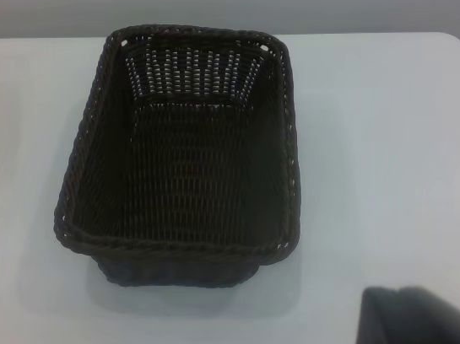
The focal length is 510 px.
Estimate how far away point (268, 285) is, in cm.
47.8
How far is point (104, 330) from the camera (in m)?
0.450
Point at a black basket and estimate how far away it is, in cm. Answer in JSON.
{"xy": [183, 153], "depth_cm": 57.4}
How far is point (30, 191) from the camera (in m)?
0.559
